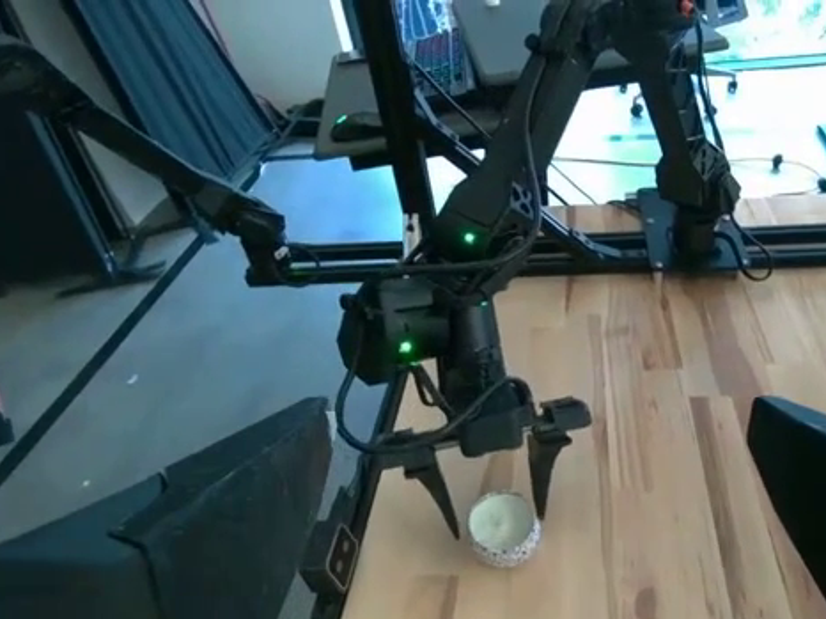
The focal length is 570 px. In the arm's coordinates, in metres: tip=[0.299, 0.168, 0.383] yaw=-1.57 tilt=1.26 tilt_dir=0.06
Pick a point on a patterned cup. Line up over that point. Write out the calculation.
Patterned cup: at (506, 531)
Where the gripper would land: below the picture
Offset right in the picture ~ -0.064 m
Offset up in the picture ~ 0.198 m
Picture right, in the arm's axes = (cos(yaw), sin(yaw)) = (cos(-1.57), sin(-1.57)) = (0.001, -1.000)
Picture up, in the arm's axes = (-sin(yaw), cos(yaw)) = (1.000, 0.001)
Move = offset right * picture right + offset up * picture up = -0.064 * (0.001, -1.000) + 0.198 * (1.000, 0.001) = (0.198, 0.064) m
Target = tip + move = (0.299, 0.168) + (0.198, 0.064) = (0.497, 0.232) m
Distance to move = sqrt(0.198**2 + 0.064**2) = 0.208 m
Lined up already (within 0.02 m)? 0.208 >= 0.02, so no
